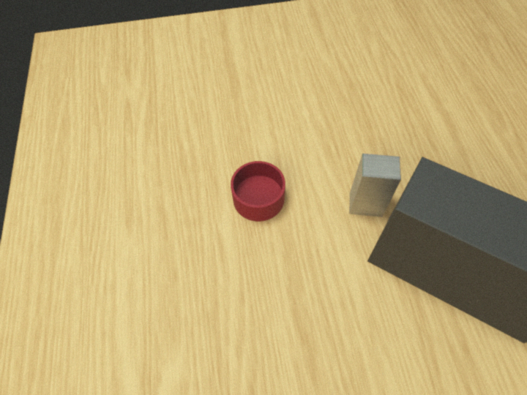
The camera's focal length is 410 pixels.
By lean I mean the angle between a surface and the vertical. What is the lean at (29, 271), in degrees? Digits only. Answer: 90
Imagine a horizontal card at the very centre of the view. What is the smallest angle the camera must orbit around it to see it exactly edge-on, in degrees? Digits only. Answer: 60
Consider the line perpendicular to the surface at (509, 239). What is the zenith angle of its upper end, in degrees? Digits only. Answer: 0
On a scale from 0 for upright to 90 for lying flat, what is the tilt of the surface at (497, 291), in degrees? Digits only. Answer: 0
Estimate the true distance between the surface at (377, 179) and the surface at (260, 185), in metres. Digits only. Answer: 0.107
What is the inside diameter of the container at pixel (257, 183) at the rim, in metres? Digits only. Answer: 0.042
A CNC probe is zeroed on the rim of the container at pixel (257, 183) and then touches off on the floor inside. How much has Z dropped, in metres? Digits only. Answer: 0.020
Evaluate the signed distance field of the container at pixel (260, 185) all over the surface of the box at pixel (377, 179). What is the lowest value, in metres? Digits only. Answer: 0.057
